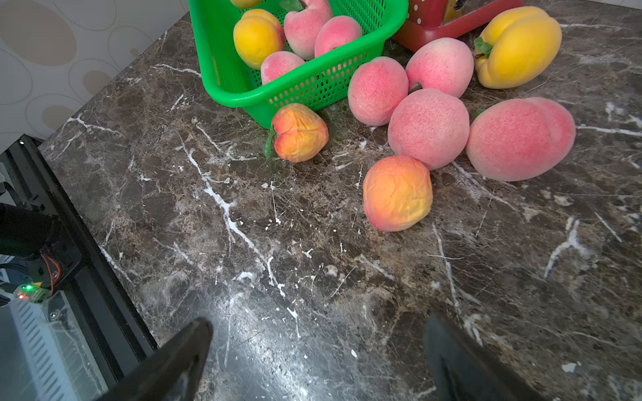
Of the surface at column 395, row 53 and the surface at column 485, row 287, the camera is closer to the surface at column 485, row 287.
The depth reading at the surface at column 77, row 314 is 0.30 m.
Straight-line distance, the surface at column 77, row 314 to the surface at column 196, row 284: 0.17 m.
